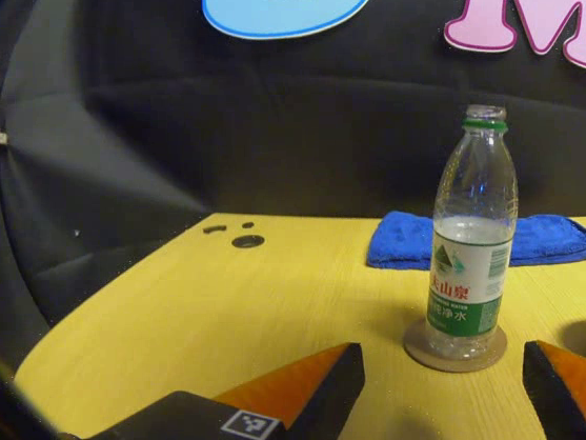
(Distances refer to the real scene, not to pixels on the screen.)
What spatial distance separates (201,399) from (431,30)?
1.757 ft

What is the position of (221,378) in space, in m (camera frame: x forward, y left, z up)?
(0.273, 0.081, -0.155)

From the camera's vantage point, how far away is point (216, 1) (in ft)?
1.484

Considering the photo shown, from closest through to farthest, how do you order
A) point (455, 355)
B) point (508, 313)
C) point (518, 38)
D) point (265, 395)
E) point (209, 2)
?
point (265, 395)
point (455, 355)
point (508, 313)
point (518, 38)
point (209, 2)

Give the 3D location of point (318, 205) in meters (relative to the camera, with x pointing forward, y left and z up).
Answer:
(0.619, -0.046, 0.029)

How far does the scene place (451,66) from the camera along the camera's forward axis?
422 mm

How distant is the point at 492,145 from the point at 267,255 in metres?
0.380

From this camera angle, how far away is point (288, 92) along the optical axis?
515mm

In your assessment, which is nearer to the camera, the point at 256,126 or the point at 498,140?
the point at 498,140

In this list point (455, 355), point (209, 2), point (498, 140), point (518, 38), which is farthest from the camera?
point (209, 2)

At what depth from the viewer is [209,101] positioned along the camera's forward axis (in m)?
0.557

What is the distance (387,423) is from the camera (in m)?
0.203

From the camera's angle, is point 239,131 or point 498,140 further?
point 239,131

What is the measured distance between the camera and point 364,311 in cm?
35.2

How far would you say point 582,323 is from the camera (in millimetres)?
241

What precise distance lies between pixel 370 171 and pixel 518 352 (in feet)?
1.304

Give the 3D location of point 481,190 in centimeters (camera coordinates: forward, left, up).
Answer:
(19.2, -11.9, 2.1)

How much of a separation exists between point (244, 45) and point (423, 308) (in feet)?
1.647

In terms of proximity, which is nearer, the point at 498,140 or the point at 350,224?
the point at 498,140

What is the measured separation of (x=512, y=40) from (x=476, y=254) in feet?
1.368

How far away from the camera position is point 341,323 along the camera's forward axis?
335mm

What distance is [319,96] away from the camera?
0.505 m

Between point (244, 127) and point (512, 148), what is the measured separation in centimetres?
45.7
